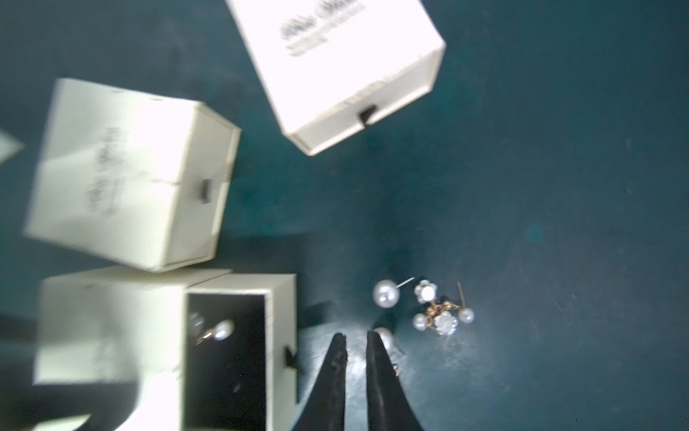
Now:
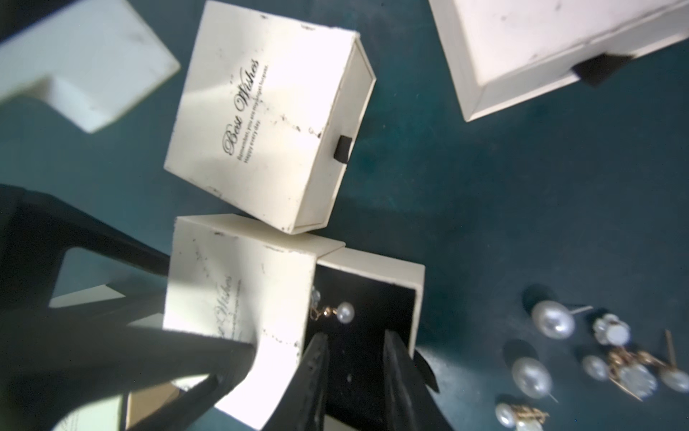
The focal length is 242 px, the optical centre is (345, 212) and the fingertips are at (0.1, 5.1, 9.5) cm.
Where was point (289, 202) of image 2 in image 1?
[154, 244]
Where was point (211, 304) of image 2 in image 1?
[89, 355]
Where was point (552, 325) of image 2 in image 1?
[384, 298]
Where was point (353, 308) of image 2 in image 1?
[233, 324]
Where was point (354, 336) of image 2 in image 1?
[237, 348]
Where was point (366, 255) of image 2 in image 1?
[245, 276]
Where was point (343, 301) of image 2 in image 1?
[221, 320]
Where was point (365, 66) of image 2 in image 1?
[217, 123]
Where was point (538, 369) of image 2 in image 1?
[384, 333]
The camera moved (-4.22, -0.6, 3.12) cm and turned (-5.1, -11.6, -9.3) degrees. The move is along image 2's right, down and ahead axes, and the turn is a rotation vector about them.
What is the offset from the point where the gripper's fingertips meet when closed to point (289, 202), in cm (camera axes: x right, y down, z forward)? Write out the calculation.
Match in image 1: (154, 244)
Lens distortion: small
Corrected for the turn = (154, 244) rotated by (5.1, 11.6, 9.3) degrees = (223, 196)
Parallax in x = 223 − 289 = -66 px
Pixels from centre = 223 − 345 = -122 px
Depth = (focal length × move right − pixels from centre × move ahead) ÷ parallax = (242 × (-4.22) − (-122) × 3.12) ÷ (-66) = (-1021.24 − (-380.64)) ÷ (-66) = -640.6 ÷ (-66) = 9.7 cm
Right of the camera = (x − centre x) × depth ÷ focal length = (289 − 345) × 9.7 ÷ 242 = -2.2 cm
Down from the camera = (y − centre y) × depth ÷ focal length = (202 − 212) × 9.7 ÷ 242 = -0.4 cm
From the fingertips = (right, down, depth) − fingertips = (-2.2, -0.4, 9.7) − (0.1, 5.1, 9.5) = (-2.3, -5.5, 0.2) cm
Would closing now pinch that exact spot? no
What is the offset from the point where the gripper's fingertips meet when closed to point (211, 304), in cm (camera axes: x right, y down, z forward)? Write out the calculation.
Match in image 1: (89, 355)
Lens distortion: small
Corrected for the turn = (89, 355) rotated by (5.1, 11.6, 9.3) degrees = (169, 276)
Parallax in x = 169 − 211 = -42 px
Pixels from centre = 169 − 345 = -176 px
Depth = (focal length × move right − pixels from centre × move ahead) ÷ parallax = (242 × (-4.22) − (-176) × 3.12) ÷ (-42) = (-1021.24 − (-549.12)) ÷ (-42) = -472.12 ÷ (-42) = 11.2 cm
Right of the camera ≈ -6.2 cm
Down from the camera ≈ 4.0 cm
From the fingertips = (right, down, depth) − fingertips = (-6.2, 4.0, 11.2) − (0.1, 5.1, 9.5) = (-6.3, -1.1, 1.7) cm
Would closing now pinch that exact spot? no
